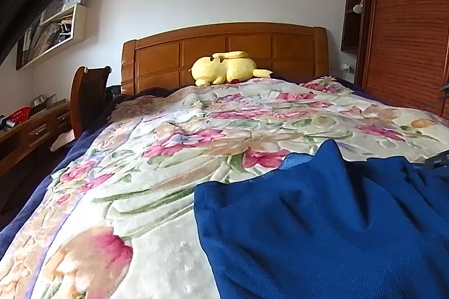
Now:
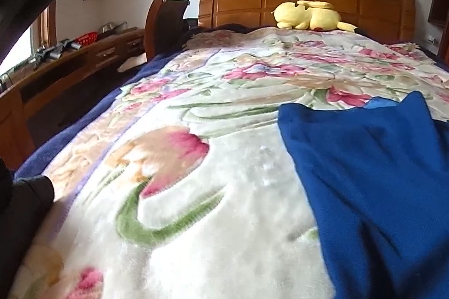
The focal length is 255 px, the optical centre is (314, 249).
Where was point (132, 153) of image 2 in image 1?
[64, 263]
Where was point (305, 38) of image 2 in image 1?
[223, 93]
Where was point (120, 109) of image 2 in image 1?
[51, 202]
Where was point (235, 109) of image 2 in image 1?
[154, 197]
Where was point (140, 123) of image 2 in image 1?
[69, 222]
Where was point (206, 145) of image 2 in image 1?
[129, 248]
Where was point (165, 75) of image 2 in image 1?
[91, 156]
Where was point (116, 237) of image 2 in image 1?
out of view
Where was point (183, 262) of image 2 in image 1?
out of view
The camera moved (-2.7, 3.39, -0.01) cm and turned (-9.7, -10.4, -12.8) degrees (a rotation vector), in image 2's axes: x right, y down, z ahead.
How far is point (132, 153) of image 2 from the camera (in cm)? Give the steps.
Match in image 1: (64, 263)
Lens distortion: too large to triangulate
Depth by eye: about 22.5 cm
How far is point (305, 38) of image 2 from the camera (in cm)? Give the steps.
Match in image 1: (223, 93)
Lens distortion: too large to triangulate
Depth by eye: about 87.9 cm
